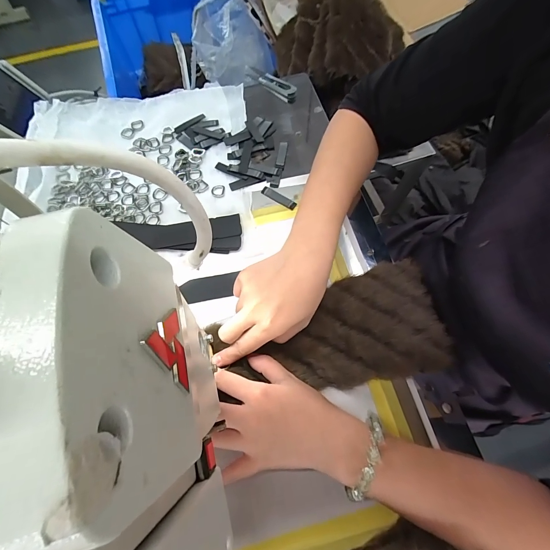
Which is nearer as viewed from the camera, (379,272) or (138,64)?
(379,272)

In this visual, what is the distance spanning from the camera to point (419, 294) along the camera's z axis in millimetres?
327

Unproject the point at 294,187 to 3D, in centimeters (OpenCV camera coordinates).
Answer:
(2.6, -11.9, 39.3)

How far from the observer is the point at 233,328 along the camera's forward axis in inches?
11.05

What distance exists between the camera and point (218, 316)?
329 mm

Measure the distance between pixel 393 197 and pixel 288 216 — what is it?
2.537 ft

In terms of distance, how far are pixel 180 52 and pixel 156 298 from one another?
2.743ft

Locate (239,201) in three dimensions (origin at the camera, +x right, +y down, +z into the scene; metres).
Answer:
(-0.046, -0.097, 0.380)

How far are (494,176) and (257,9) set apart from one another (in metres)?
0.509

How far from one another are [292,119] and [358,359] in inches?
14.11

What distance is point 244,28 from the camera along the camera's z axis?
1.867 feet

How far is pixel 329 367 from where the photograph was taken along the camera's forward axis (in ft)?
0.978

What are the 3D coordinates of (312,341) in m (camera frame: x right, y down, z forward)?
(0.040, 0.071, 0.310)

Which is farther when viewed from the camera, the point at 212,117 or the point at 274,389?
the point at 212,117

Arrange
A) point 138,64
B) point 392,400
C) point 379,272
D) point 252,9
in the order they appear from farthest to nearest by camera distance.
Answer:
point 138,64, point 252,9, point 379,272, point 392,400

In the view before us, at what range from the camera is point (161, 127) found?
432mm

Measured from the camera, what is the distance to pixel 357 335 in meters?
0.309

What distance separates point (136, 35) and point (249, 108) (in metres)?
0.621

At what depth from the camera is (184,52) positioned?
2.362 feet

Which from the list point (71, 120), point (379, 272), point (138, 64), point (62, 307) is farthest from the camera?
point (138, 64)

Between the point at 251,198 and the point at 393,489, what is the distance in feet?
1.091

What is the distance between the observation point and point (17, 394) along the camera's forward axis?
6.5 centimetres
